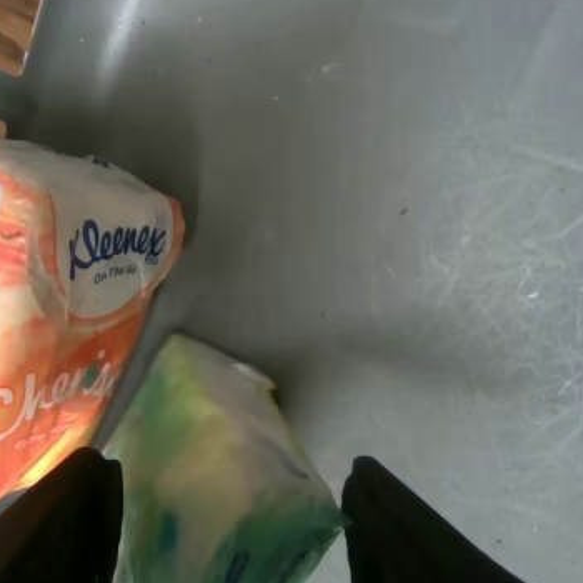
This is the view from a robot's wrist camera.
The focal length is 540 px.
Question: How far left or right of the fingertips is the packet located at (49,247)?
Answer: Left: 2.9cm

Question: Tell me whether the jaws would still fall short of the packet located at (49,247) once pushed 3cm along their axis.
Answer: Nope

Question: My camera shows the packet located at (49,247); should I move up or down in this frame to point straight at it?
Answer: Up

